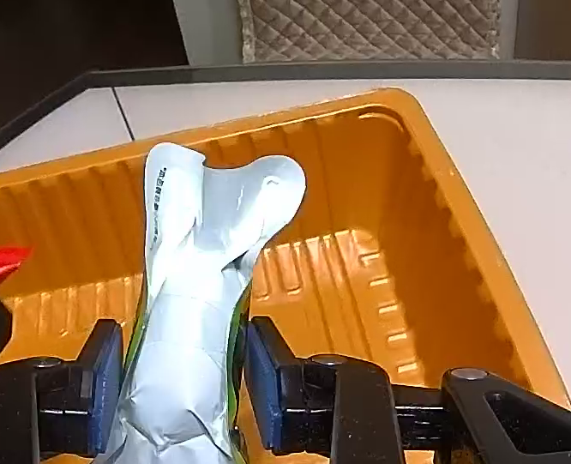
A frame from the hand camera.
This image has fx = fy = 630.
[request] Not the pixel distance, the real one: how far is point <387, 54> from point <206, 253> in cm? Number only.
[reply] 96.3
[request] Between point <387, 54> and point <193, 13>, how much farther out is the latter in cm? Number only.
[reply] 31.7
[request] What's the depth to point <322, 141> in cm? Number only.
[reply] 30.4
